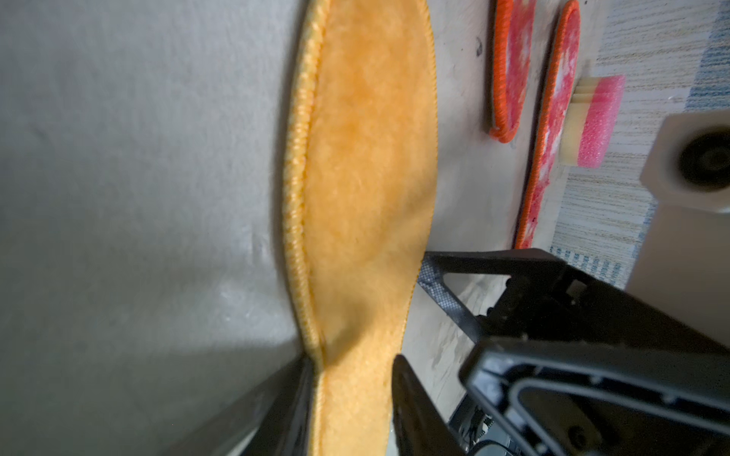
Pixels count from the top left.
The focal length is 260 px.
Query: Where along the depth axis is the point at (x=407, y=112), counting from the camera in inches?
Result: about 3.6 inches
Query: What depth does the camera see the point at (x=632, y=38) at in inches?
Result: about 14.4 inches
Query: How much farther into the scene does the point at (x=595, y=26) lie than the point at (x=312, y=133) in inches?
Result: about 10.2 inches
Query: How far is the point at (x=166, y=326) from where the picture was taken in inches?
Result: about 2.3 inches
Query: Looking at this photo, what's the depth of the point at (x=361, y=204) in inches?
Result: about 3.4 inches
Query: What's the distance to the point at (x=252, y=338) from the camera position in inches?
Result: about 2.9 inches
